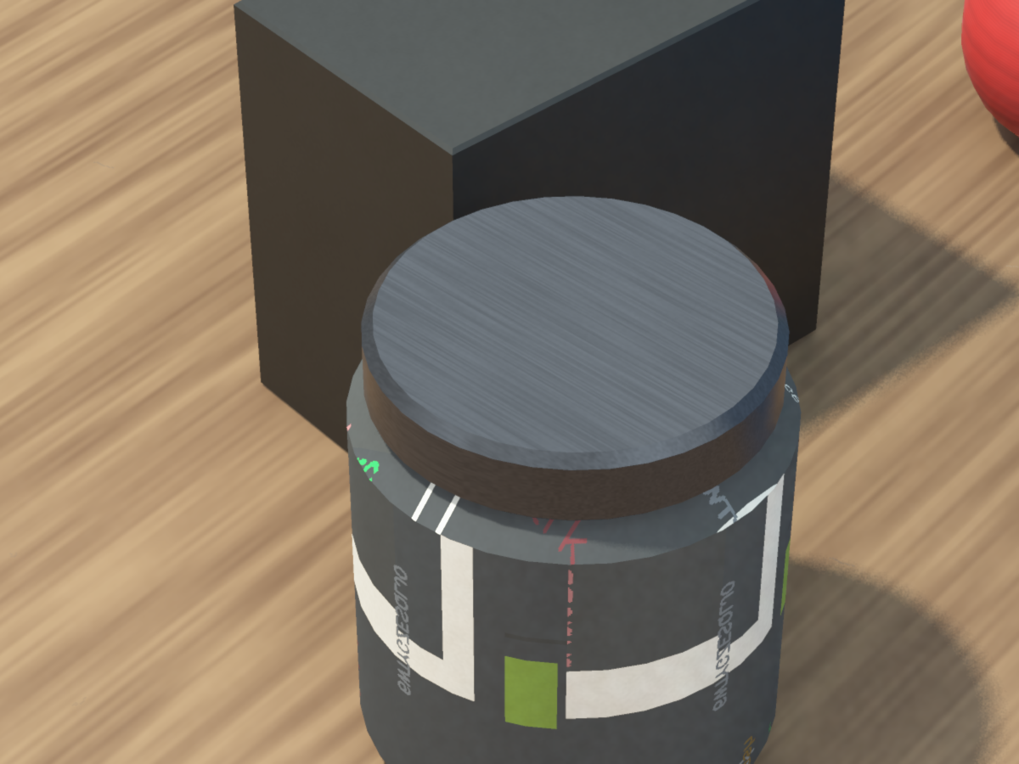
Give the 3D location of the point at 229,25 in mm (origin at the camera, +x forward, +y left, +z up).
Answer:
(735, 70, 90)

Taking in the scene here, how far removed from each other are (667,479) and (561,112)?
0.097m

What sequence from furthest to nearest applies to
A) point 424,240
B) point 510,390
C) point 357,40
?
point 357,40, point 424,240, point 510,390

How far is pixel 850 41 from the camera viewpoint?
2.392 ft

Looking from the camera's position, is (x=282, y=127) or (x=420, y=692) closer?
(x=420, y=692)

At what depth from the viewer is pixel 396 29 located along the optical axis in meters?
0.557

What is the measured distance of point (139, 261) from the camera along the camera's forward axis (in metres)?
0.661

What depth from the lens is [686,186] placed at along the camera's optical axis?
22.88 inches

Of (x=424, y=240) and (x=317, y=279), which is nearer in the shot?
(x=424, y=240)

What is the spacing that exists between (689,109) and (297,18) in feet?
0.256

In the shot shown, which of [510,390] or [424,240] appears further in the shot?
[424,240]

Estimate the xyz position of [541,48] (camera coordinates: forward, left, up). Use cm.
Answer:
(55.2, -0.6, 6.3)

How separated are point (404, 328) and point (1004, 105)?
23.0 centimetres

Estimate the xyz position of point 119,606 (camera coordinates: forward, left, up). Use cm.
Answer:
(57.7, 7.7, -4.4)

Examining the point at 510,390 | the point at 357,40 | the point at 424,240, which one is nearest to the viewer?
the point at 510,390

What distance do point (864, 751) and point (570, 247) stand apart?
115 mm

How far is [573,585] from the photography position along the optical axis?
1.577 ft

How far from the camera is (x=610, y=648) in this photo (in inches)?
19.33

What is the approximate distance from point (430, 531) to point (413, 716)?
0.048 meters

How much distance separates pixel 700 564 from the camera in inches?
19.13

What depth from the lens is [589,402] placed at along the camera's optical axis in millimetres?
478

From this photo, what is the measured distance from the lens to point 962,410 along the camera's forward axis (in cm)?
62.2

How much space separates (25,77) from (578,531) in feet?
0.950
